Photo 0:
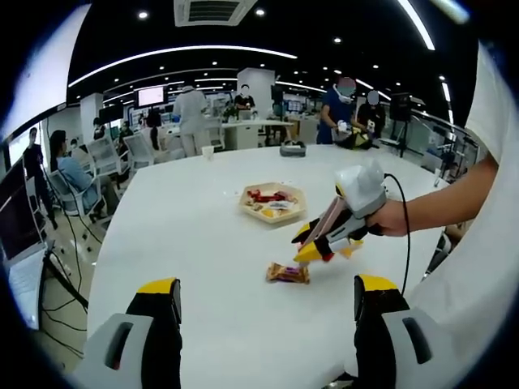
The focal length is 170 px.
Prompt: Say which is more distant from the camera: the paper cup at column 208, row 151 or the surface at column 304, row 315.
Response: the paper cup at column 208, row 151

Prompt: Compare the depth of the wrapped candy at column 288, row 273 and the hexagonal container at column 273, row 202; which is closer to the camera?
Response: the wrapped candy

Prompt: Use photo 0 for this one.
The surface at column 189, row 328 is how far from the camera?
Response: 206 millimetres

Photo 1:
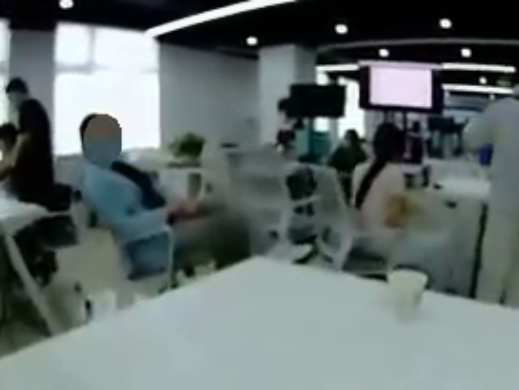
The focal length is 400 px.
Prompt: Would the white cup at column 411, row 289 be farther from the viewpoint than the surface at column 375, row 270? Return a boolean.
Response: false

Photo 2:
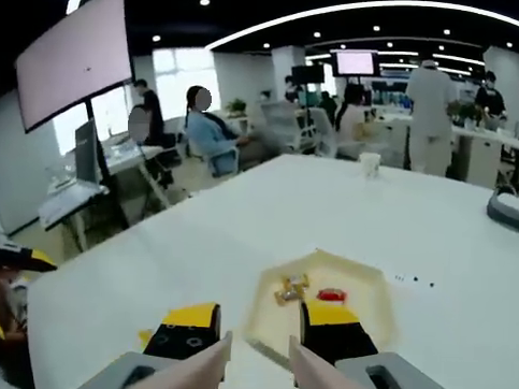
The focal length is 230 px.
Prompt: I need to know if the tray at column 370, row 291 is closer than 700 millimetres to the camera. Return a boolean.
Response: true

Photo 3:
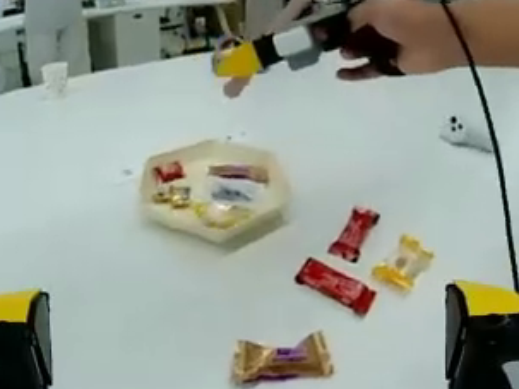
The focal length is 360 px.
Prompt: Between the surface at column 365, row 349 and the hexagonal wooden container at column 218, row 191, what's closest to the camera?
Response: the surface at column 365, row 349

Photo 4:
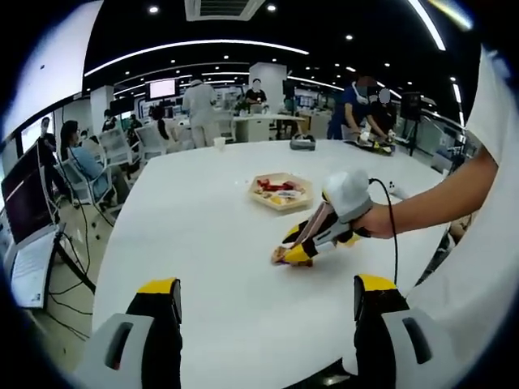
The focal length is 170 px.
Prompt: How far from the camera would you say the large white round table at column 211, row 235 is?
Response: 394 millimetres

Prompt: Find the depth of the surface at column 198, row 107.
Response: 1962 millimetres

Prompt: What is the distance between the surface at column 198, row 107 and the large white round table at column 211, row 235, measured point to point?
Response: 2189 millimetres

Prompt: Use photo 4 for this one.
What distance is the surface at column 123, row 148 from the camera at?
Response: 1607 millimetres

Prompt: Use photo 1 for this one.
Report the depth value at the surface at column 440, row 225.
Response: 2306 millimetres

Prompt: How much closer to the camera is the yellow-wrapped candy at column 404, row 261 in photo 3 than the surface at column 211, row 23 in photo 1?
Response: 5207 millimetres

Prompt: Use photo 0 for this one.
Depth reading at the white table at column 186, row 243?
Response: 381 millimetres

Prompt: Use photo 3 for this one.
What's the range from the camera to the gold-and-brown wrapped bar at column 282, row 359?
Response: 277 millimetres

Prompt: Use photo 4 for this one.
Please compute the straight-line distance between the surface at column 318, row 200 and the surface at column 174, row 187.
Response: 522 millimetres

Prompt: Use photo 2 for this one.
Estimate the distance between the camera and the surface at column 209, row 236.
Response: 517 millimetres

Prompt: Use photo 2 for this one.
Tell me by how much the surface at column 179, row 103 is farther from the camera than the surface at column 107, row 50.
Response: 4091 millimetres

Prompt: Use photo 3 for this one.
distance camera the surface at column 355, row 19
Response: 272 millimetres

